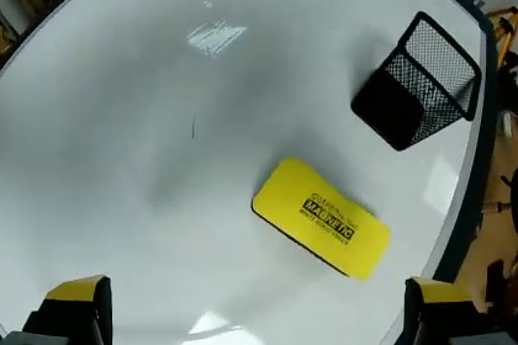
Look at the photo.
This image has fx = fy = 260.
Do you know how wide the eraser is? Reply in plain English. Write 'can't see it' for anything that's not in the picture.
It's about 5.0 cm across.

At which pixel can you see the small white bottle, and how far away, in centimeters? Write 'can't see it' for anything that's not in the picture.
can't see it

